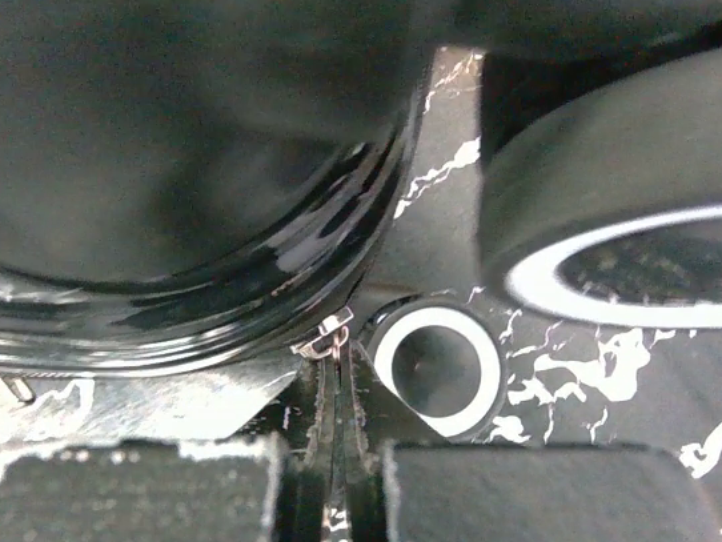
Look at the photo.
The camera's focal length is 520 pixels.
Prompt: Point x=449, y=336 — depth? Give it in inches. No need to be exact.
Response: 9 inches

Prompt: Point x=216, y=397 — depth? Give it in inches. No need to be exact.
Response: 9 inches

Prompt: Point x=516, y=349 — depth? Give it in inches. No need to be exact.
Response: 10 inches

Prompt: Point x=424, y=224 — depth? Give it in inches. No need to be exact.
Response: 10 inches

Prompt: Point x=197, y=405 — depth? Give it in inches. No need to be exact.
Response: 9 inches

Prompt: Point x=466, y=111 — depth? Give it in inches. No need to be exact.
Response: 11 inches

